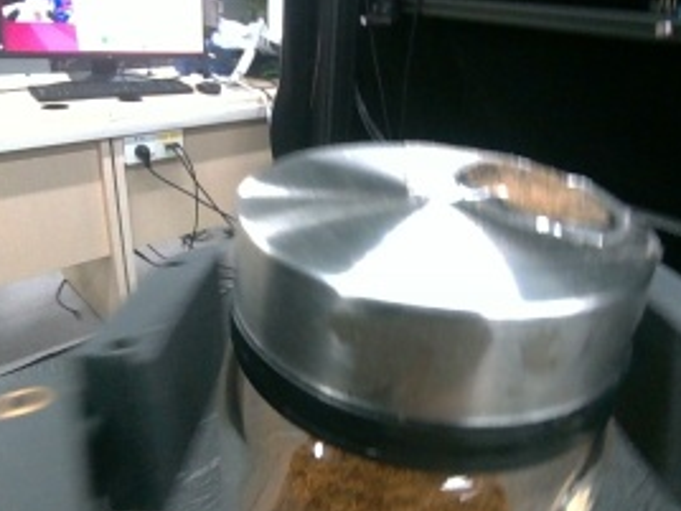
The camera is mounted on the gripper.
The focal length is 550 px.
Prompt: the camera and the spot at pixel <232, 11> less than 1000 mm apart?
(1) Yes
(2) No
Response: (2) No

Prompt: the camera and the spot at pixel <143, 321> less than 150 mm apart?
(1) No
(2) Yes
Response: (2) Yes

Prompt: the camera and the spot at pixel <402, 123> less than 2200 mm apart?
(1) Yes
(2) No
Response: (1) Yes

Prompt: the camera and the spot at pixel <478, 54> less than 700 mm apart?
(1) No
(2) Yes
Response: (1) No

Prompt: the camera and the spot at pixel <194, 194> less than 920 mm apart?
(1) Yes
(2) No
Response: (2) No

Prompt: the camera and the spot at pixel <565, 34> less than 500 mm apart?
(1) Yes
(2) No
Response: (2) No

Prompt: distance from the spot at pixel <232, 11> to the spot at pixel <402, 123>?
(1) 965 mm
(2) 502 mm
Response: (1) 965 mm

